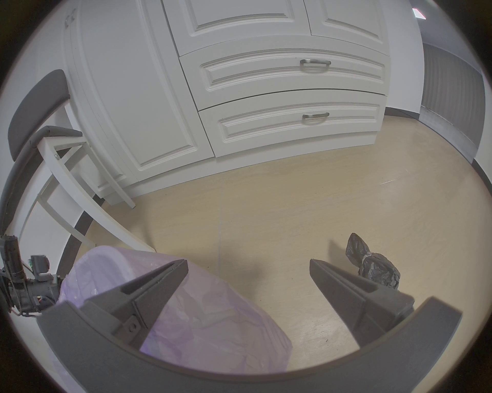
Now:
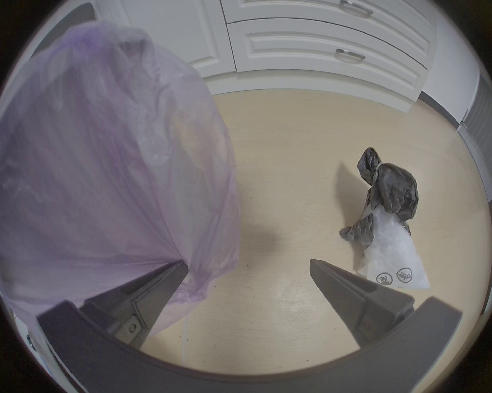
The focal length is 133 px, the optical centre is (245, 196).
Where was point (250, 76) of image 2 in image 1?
[228, 158]
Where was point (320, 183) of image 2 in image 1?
hidden
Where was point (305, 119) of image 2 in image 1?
[289, 200]
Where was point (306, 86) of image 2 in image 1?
[281, 156]
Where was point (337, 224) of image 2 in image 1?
hidden
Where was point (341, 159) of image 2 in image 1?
[329, 237]
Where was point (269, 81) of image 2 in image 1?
[246, 160]
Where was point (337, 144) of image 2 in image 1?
[323, 221]
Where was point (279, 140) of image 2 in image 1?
[271, 233]
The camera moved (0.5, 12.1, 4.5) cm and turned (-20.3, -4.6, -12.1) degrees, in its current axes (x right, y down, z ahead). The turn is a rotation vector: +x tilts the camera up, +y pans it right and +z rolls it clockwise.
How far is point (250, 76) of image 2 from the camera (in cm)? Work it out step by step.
In image 1: (228, 158)
Lens distortion: too large to triangulate
Depth by eye ≈ 39.2 cm
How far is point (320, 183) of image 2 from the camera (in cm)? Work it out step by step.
In image 1: hidden, so can't triangulate
Depth by eye ≈ 23.0 cm
